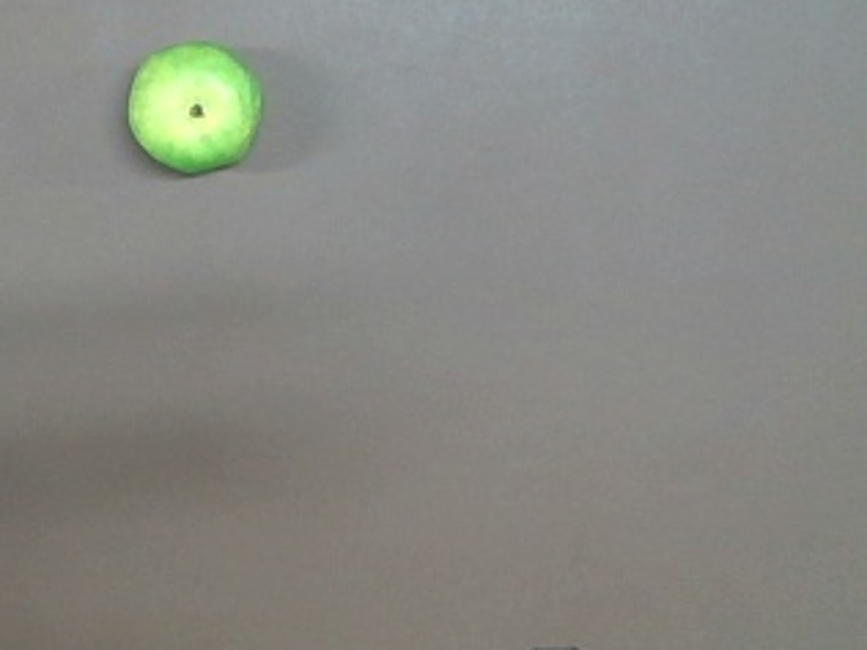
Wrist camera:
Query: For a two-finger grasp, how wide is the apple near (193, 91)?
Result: 7.5 cm
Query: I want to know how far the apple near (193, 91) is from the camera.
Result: 59.9 cm
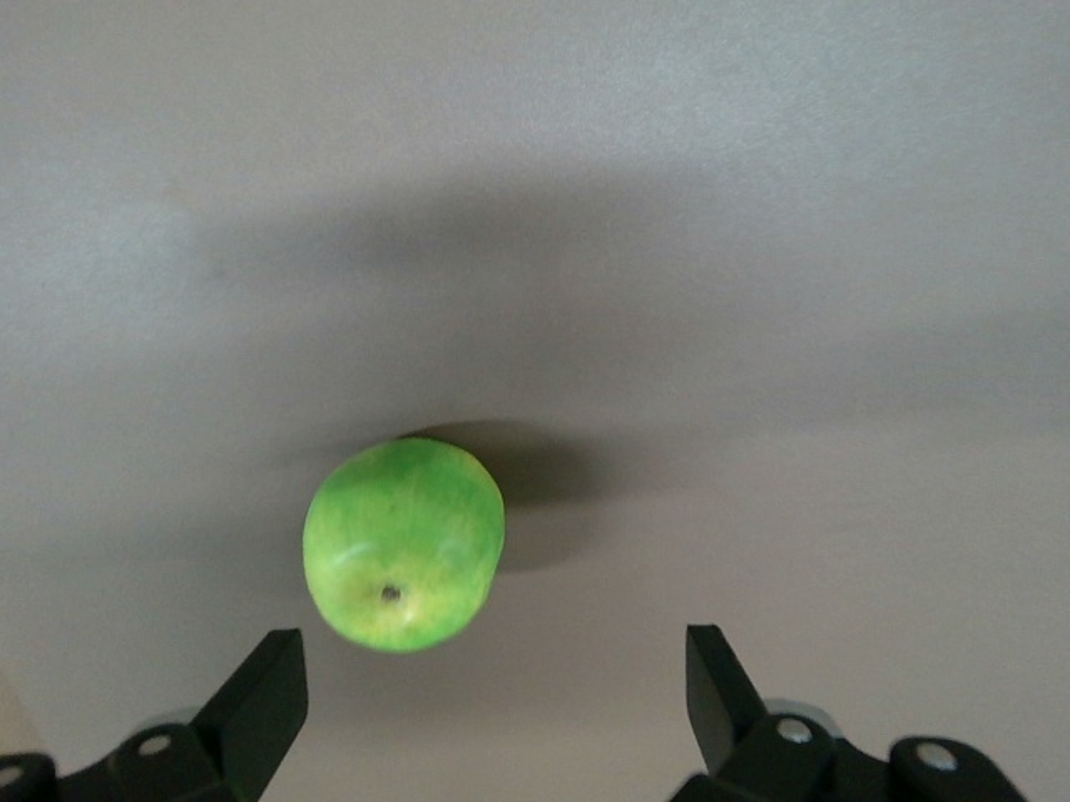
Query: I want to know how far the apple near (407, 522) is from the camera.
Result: 23.1 cm
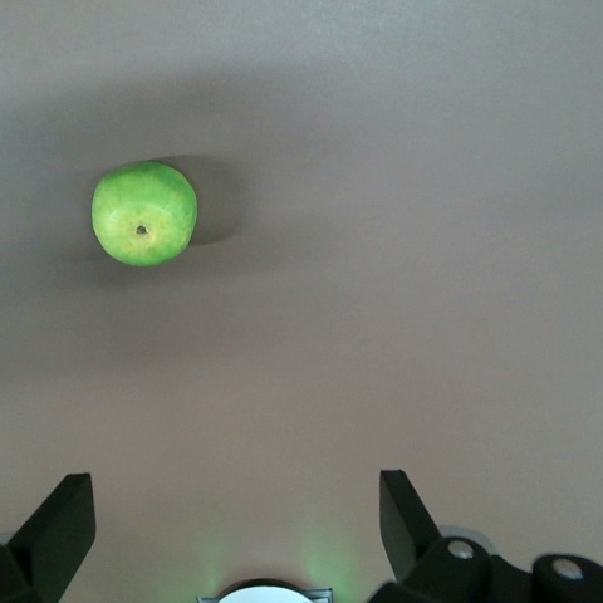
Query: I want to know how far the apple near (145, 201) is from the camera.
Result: 34.2 cm
